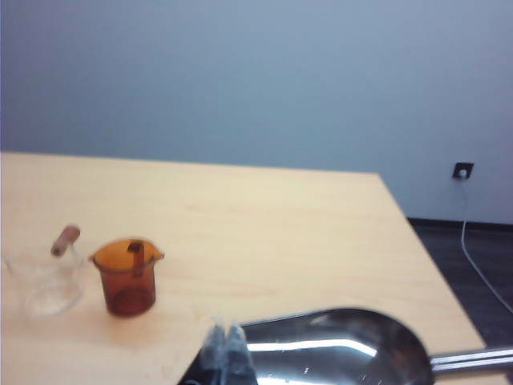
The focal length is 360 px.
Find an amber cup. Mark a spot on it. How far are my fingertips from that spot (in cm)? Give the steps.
Where the fingertips would meet: pixel (227, 333), depth ≈ 9.6 cm
Amber cup: pixel (125, 261), depth ≈ 38.7 cm
Ahead = object depth - fingertip depth = 38.7 - 9.6 = 29.1 cm
Right of the fingertips ≈ -13.4 cm
Down from the fingertips ≈ 3.7 cm
Distance = sqrt(ahead^2 + right^2 + down^2) = sqrt(29.1^2 + (-13.4)^2 + 3.7^2) = 32.2 cm
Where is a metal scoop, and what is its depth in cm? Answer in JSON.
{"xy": [348, 346], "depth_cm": 32.2}
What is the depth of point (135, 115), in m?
1.788
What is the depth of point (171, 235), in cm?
51.1
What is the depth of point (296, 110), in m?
1.796
